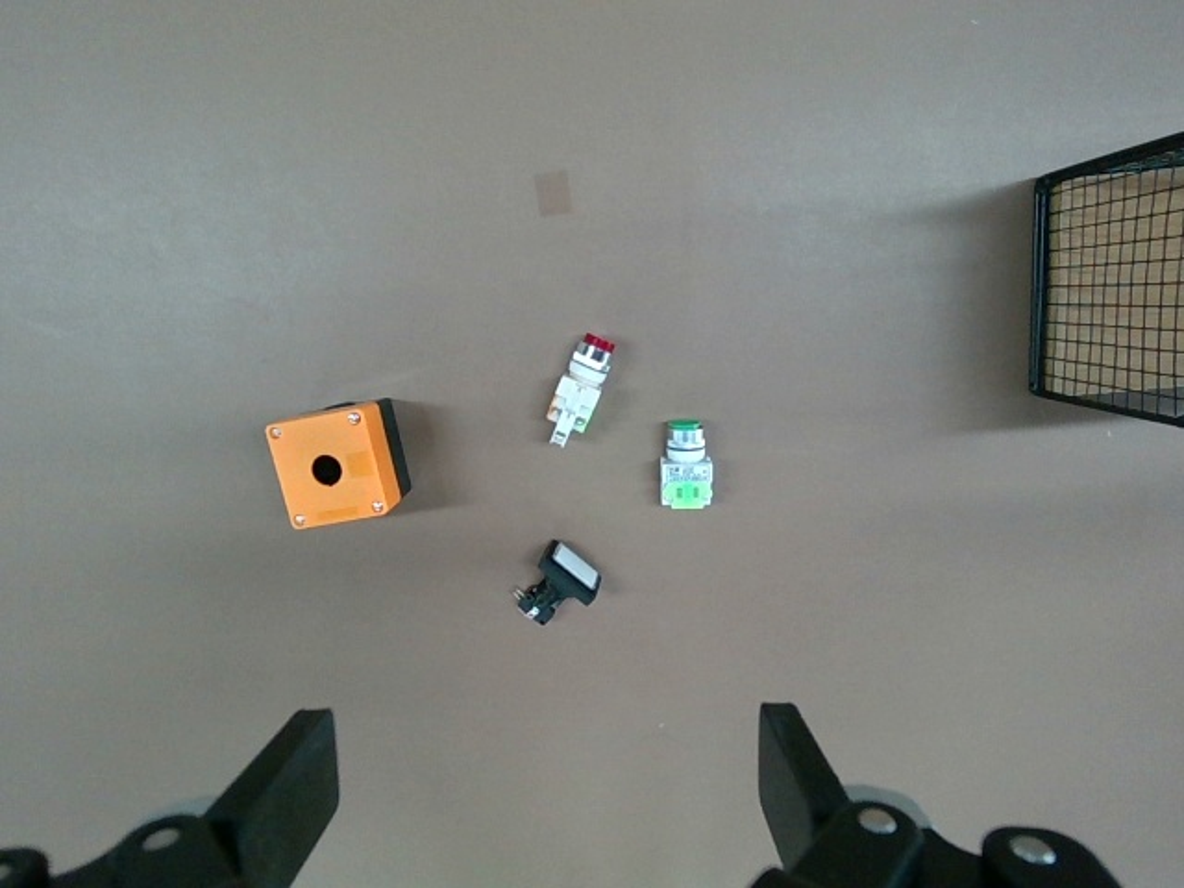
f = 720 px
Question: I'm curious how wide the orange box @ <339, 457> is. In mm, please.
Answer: Close to 87 millimetres.

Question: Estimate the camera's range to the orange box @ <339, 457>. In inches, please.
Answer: Looks like 19.6 inches.

